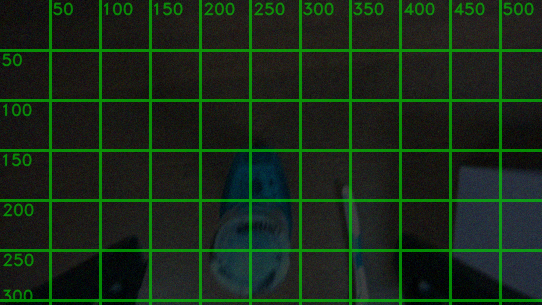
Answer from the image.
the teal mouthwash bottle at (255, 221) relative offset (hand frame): Left 0.01 meters; up 0.00 meters; forward 0.01 meters.
